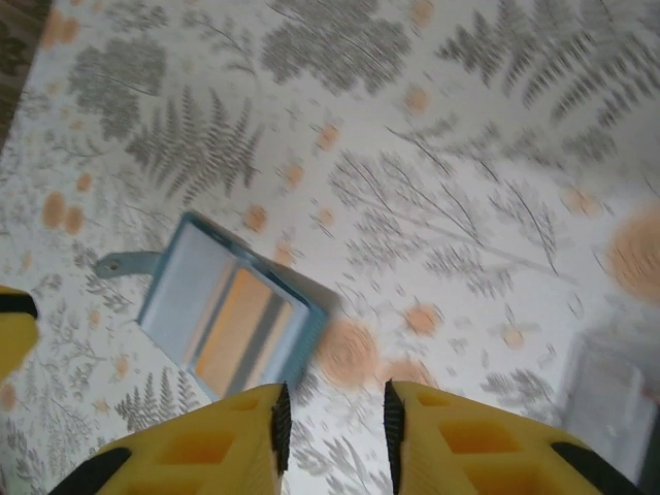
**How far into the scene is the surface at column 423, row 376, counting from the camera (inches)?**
9.0 in.

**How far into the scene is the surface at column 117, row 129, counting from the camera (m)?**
0.382 m.

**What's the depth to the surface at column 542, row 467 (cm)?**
5.7 cm.

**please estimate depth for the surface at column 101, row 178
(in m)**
0.385 m.

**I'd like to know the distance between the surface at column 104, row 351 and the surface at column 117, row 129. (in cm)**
20.7 cm.

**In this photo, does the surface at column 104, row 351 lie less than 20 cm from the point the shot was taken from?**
No.

